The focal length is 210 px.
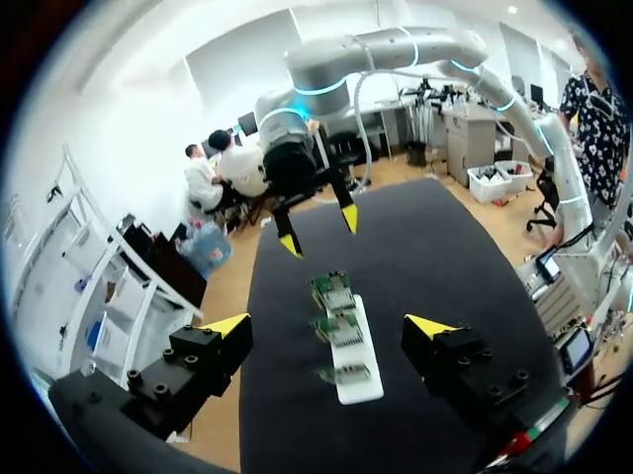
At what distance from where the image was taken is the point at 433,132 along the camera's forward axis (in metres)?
2.140

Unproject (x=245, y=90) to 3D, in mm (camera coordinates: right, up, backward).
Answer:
(-1099, 2072, -2132)

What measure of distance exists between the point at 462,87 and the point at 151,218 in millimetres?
3558

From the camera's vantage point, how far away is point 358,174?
2361 mm

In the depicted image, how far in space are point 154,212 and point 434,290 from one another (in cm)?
248.6

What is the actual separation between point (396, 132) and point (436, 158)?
67.6cm

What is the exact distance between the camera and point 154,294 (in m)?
1.355

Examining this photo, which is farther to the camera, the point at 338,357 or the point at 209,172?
the point at 209,172

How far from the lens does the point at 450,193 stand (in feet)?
1.981

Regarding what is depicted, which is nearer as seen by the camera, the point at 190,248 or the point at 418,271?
the point at 418,271

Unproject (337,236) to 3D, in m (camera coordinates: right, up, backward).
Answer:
(0.034, 0.015, -0.614)

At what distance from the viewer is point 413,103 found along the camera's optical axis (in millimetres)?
1920

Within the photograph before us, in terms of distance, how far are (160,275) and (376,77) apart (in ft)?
10.613

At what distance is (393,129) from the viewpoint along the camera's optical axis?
8.149ft

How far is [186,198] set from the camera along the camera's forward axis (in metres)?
2.205

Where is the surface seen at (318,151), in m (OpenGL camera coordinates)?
(-0.084, 1.044, -2.251)

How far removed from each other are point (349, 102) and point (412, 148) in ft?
7.187

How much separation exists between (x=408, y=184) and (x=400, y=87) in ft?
8.104

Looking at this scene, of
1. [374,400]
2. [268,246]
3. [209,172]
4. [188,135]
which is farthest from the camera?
[188,135]

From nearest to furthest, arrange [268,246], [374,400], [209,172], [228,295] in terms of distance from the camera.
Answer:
[374,400], [268,246], [228,295], [209,172]

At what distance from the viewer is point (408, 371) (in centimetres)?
30.4

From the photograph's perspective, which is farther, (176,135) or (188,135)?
(188,135)

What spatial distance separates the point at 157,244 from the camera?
1265 millimetres
